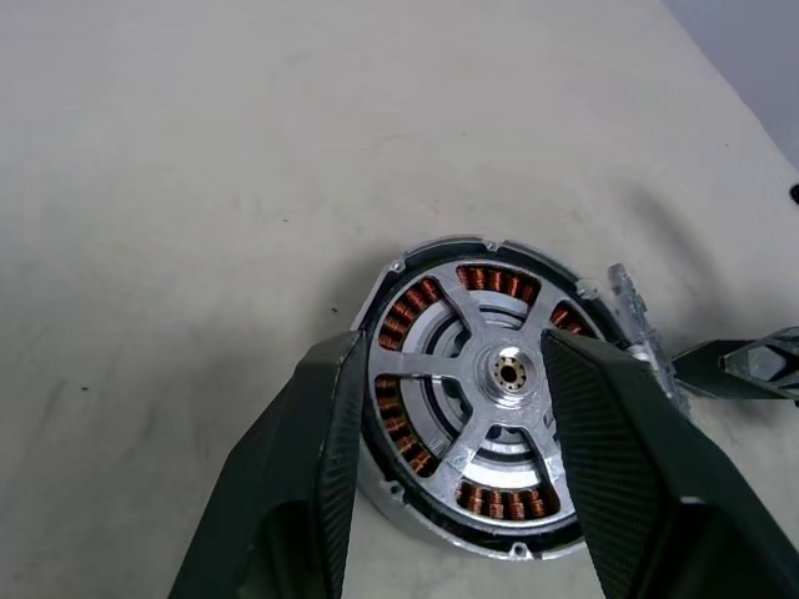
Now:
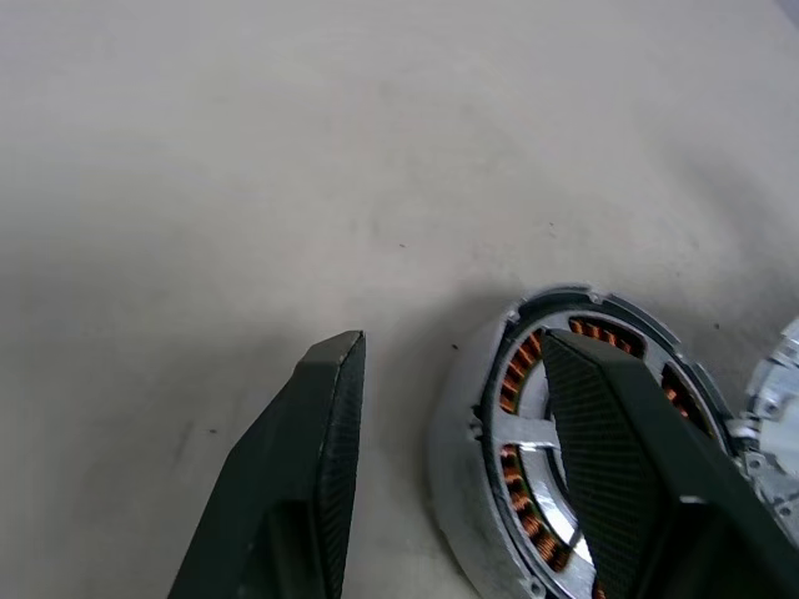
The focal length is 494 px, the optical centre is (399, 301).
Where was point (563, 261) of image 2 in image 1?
[478, 224]
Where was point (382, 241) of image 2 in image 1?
[295, 203]
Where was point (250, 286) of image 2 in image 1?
[158, 244]
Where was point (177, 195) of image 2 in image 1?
[82, 156]
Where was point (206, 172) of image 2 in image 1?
[112, 134]
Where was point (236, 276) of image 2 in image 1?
[144, 234]
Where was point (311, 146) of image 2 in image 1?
[223, 111]
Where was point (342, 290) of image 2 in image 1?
[253, 248]
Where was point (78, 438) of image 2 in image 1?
out of view
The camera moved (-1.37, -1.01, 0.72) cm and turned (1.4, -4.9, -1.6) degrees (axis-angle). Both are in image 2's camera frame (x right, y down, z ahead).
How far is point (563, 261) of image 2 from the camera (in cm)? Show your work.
Same point in image 1: (478, 224)
Lens distortion: small
Corrected for the turn = (478, 224) rotated by (-1.4, 4.9, 1.6) degrees = (524, 238)
Parallax in x = 524 − 563 = -39 px
Pixels from centre = 524 − 399 = 125 px
Depth = (focal length × move right − pixels from centre × move ahead) / parallax = (494 × (-1.37) − 125 × 0.72) / (-39) = (-676.78 − 90) / (-39) = -766.78 / (-39) = 19.7 cm
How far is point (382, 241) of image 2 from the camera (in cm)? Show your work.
Same point in image 1: (295, 203)
Lens distortion: small
Corrected for the turn = (295, 203) rotated by (-1.4, 4.9, 1.6) degrees = (341, 215)
Parallax in x = 341 − 382 = -41 px
Pixels from centre = 341 − 399 = -58 px
Depth = (focal length × move right − pixels from centre × move ahead) / parallax = (494 × (-1.37) − (-58) × 0.72) / (-41) = (-676.78 − (-41.76)) / (-41) = -635.02 / (-41) = 15.5 cm
